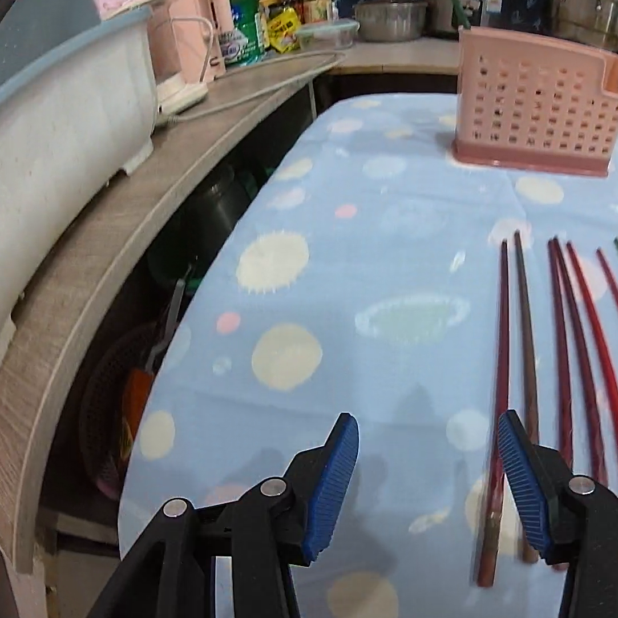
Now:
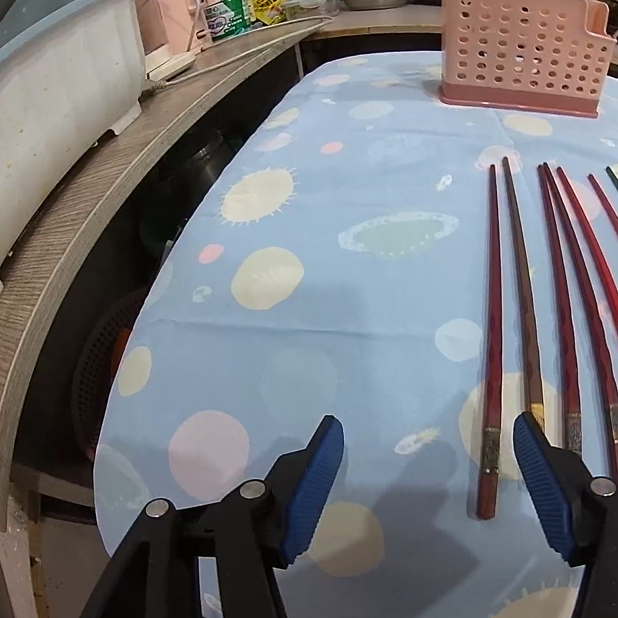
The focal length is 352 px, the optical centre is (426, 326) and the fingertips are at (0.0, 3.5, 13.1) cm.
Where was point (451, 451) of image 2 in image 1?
[457, 531]
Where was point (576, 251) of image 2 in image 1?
[580, 337]
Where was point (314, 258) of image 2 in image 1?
[330, 339]
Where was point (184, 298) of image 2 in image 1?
[203, 367]
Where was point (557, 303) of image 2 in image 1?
[559, 393]
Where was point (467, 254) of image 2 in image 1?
[477, 343]
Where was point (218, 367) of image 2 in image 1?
[242, 444]
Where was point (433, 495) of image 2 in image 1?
[441, 568]
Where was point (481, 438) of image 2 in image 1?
[485, 519]
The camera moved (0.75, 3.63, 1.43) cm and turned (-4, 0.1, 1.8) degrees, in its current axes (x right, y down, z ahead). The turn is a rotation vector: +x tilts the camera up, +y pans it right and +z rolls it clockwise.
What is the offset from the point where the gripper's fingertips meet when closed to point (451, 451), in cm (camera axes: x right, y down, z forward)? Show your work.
Match in image 1: (457, 531)
Lens distortion: too large to triangulate
Estimated depth ~ 14.7 cm
Right of the camera ~ 1.1 cm
Down from the camera ~ 5.5 cm
From the fingertips = (right, down, depth) - fingertips = (1.1, 5.5, 14.7) - (0.0, 3.5, 13.1) = (1.1, 2.0, 1.6) cm
Between the fingers? no
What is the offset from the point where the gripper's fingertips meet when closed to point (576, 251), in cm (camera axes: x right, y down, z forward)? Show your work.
Match in image 1: (580, 337)
Lens distortion: too large to triangulate
Estimated depth ~ 20.3 cm
Right of the camera ~ 9.4 cm
Down from the camera ~ -4.7 cm
From the fingertips = (right, down, depth) - fingertips = (9.4, -4.7, 20.3) - (0.0, 3.5, 13.1) = (9.4, -8.2, 7.2) cm
Between the fingers? no
